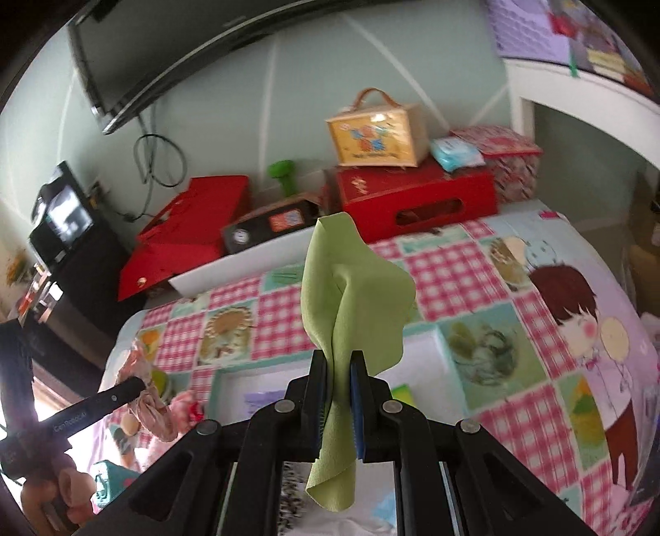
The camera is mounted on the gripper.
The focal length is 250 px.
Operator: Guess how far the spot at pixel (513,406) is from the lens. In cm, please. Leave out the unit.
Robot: 19.3
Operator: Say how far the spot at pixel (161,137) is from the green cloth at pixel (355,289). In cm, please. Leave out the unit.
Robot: 81.2
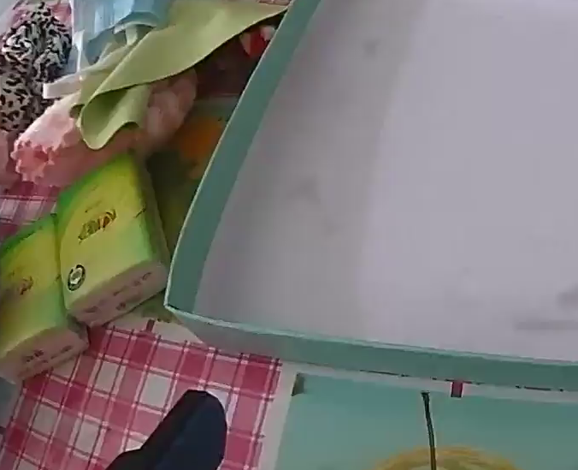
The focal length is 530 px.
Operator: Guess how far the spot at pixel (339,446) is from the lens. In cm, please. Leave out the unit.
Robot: 16.1
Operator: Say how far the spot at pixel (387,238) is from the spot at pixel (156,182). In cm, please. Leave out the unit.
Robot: 11.8
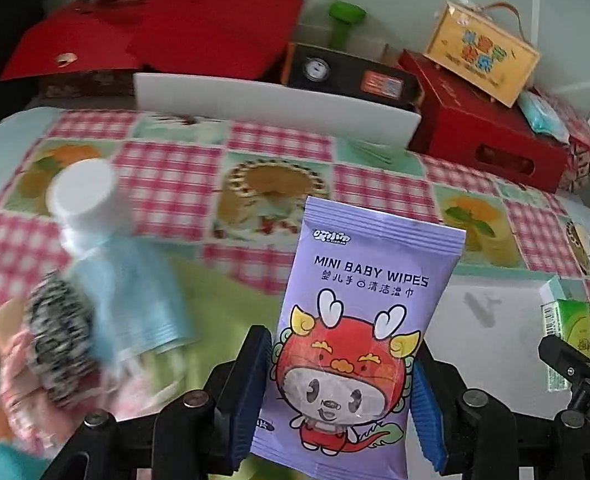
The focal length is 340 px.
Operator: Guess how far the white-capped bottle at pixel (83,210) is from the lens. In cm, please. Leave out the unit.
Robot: 17.7
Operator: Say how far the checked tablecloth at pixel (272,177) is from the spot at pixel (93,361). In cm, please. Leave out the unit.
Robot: 24.6
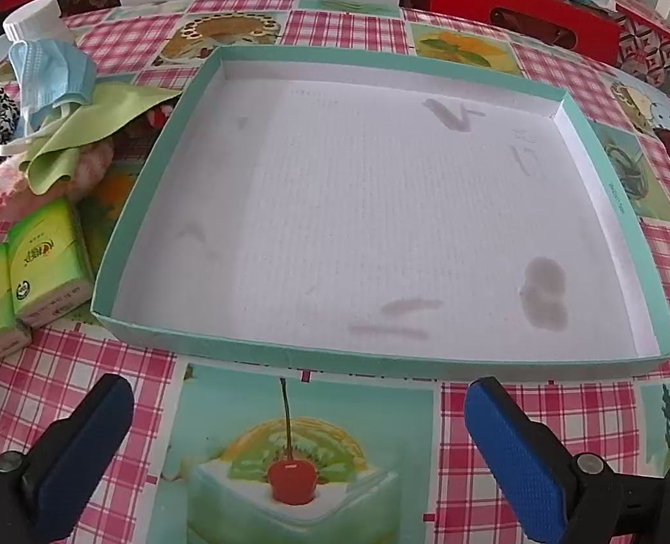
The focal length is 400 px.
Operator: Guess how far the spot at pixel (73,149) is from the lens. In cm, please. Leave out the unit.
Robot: 18.1
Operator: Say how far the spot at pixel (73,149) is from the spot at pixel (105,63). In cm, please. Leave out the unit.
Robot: 21.0
